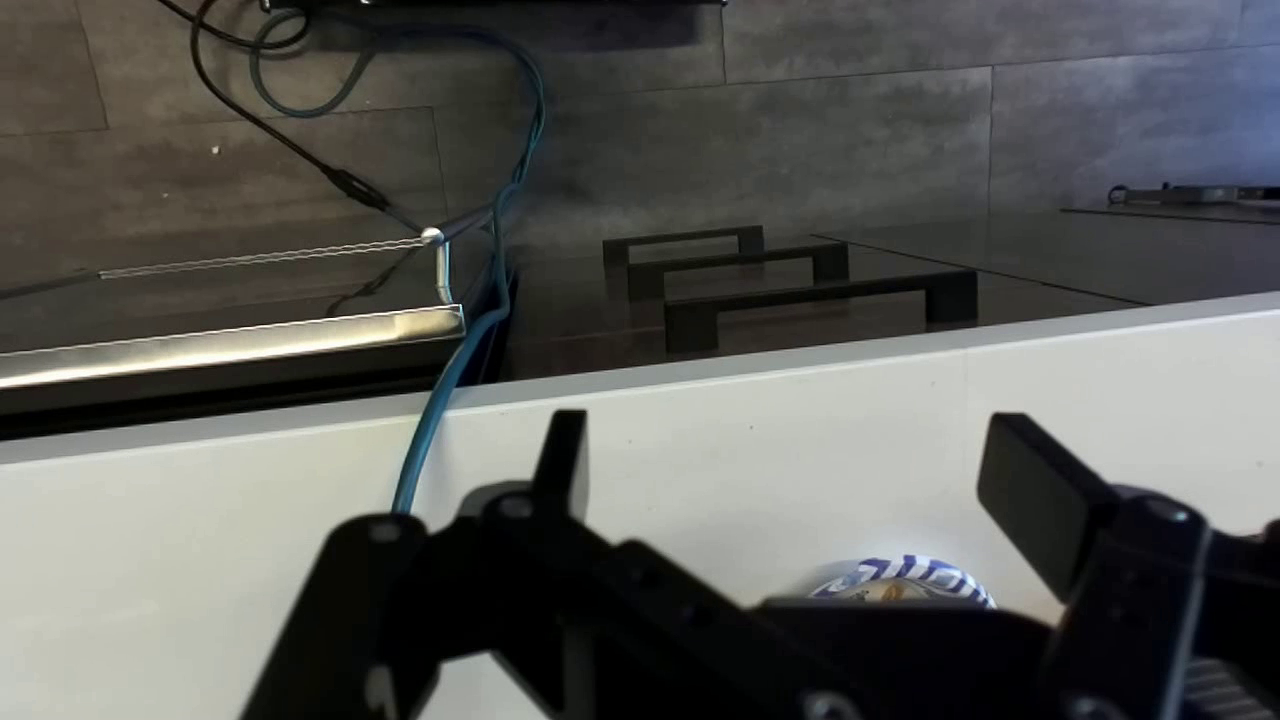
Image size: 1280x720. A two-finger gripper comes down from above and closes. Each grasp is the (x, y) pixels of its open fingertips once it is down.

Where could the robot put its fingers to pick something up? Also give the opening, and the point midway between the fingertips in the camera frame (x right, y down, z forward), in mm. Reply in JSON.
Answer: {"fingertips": [[396, 422], [457, 441]], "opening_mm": 30, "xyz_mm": [-105, 33, 353]}

